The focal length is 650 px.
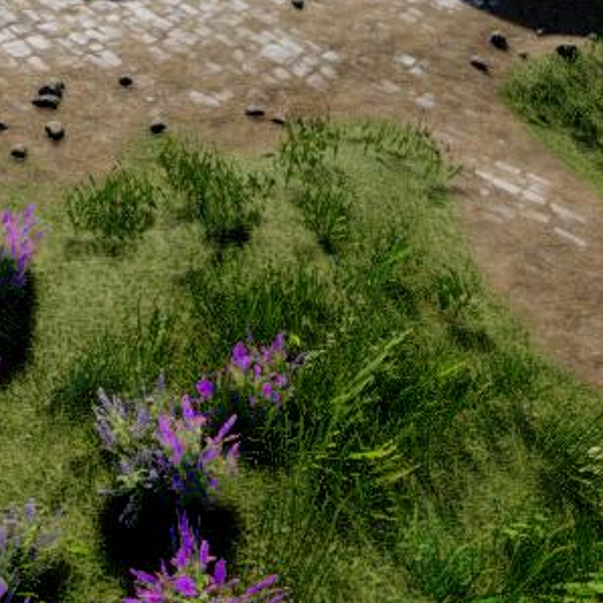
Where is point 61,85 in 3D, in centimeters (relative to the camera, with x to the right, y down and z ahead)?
(-281, -253, 719)

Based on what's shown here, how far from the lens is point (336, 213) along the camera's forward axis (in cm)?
570

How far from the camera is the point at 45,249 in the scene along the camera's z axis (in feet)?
17.7

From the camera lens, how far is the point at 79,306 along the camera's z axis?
4990mm

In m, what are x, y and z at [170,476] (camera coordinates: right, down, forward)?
(-0.74, 0.95, 3.82)

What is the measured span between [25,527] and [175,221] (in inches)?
124

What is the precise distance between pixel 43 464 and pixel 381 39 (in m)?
8.14

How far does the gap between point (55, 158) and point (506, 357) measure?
4707mm

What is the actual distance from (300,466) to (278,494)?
0.22m

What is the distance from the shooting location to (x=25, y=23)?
25.8 ft

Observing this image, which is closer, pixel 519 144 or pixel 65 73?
pixel 65 73

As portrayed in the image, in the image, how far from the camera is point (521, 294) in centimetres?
568

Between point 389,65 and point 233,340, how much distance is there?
6205 mm

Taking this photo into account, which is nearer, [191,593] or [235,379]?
[191,593]

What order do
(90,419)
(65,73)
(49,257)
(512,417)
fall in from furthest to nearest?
(65,73) → (49,257) → (512,417) → (90,419)

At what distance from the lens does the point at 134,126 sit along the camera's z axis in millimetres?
7159

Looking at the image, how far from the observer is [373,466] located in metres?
4.25

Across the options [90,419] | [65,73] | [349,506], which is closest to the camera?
[349,506]

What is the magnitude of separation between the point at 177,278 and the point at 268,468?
1.99m

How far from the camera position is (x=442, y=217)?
6490 millimetres

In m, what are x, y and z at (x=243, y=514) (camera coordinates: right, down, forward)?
(-0.33, 1.15, 3.82)

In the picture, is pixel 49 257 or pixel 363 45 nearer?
pixel 49 257

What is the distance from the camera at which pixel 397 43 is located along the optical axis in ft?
32.0
